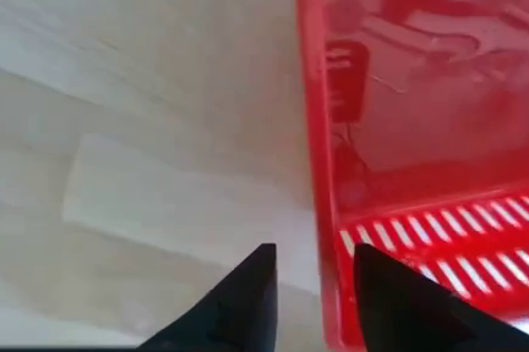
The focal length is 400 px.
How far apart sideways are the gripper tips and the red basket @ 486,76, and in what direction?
right: 6.6 centimeters
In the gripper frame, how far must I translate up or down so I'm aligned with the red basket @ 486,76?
up: 4.6 centimeters
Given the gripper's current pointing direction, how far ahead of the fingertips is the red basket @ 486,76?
5.0 centimeters
